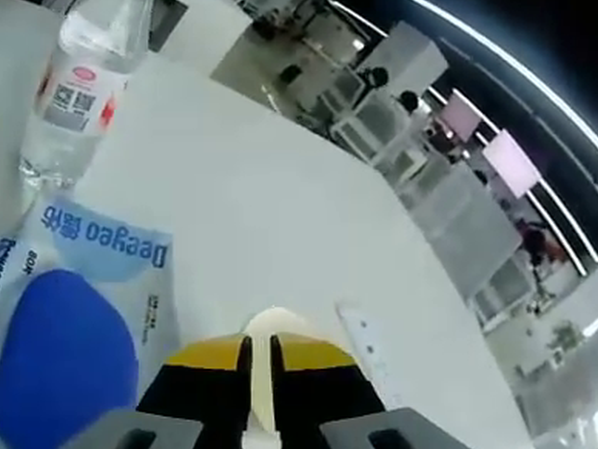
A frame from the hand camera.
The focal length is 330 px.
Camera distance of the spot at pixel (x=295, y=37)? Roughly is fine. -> ~4.4 meters
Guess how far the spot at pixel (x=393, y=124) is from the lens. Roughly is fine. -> ~2.8 meters
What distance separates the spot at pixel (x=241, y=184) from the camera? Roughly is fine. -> ~0.4 meters
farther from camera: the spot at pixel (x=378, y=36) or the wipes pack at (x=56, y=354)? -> the spot at pixel (x=378, y=36)
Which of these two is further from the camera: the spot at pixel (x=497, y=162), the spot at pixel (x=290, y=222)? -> the spot at pixel (x=497, y=162)
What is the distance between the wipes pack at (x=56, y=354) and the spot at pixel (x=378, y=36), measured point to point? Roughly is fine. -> ~5.5 meters
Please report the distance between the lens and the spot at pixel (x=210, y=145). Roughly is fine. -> ~0.4 meters
